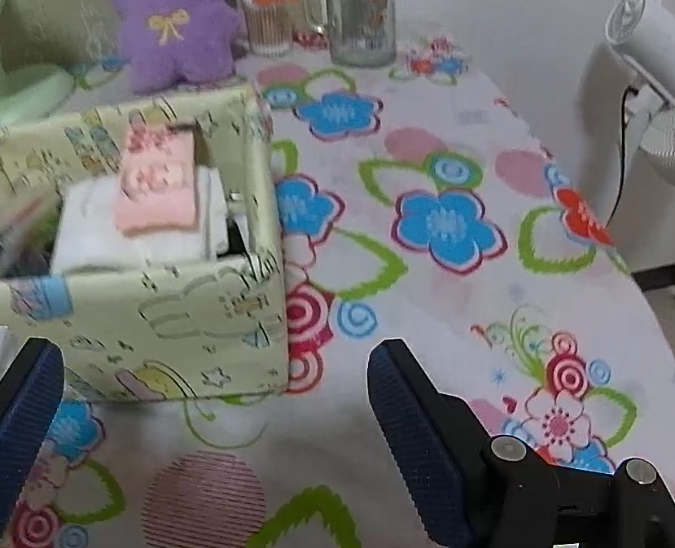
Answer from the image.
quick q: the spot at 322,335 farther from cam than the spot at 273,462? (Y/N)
Y
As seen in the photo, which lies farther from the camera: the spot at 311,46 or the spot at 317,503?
The farther one is the spot at 311,46.
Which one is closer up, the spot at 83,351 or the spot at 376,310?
The spot at 83,351 is closer to the camera.
